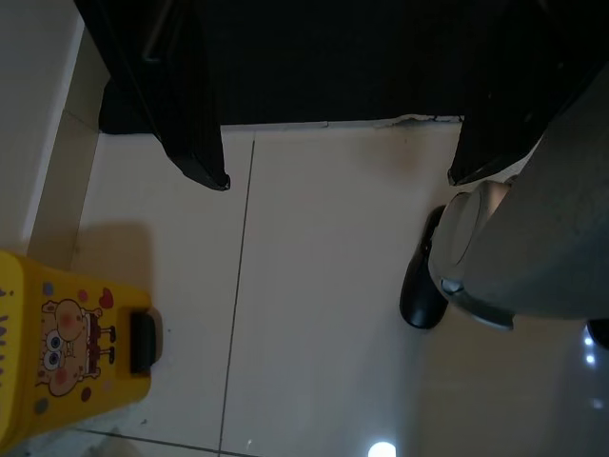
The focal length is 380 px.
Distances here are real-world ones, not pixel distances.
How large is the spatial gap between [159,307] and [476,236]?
49.7 centimetres

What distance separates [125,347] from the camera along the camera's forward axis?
19.58 inches

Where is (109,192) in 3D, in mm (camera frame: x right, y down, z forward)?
(-320, -69, 608)

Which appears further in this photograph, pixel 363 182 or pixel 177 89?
pixel 363 182

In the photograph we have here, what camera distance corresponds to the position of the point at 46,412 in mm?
332

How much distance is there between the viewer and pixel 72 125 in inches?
22.26

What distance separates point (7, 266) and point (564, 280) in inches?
15.92

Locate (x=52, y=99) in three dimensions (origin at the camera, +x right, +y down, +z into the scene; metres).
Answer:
(-0.363, -0.194, 0.533)

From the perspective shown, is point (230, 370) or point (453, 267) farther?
point (230, 370)

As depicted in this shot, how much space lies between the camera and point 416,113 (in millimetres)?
566

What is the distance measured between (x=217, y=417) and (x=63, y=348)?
0.260 metres

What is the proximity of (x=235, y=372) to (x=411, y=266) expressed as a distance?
298mm

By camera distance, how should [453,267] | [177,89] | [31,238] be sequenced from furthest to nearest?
[31,238]
[453,267]
[177,89]

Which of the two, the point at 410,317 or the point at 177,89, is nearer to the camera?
the point at 177,89

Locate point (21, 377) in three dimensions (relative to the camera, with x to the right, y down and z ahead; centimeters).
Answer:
(-23.7, 11.7, 30.9)

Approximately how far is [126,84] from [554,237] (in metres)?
0.128

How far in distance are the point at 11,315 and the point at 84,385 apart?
0.363 ft

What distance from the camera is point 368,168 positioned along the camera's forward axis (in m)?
0.580

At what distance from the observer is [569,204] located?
112 mm

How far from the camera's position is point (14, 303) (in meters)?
0.320

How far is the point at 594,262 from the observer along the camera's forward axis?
11.3 centimetres

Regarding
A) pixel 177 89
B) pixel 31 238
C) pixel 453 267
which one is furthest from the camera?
pixel 31 238

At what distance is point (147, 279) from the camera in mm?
585
